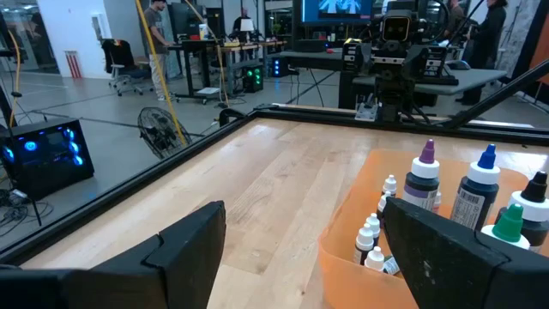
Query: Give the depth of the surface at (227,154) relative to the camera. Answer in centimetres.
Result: 58.3
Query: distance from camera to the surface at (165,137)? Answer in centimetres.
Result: 203.4
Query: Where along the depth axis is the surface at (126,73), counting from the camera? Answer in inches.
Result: 178.4
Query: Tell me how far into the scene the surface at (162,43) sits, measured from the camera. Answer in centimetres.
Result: 357.5
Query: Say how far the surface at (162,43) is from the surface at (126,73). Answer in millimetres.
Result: 1379
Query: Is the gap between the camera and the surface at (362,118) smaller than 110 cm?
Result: Yep.
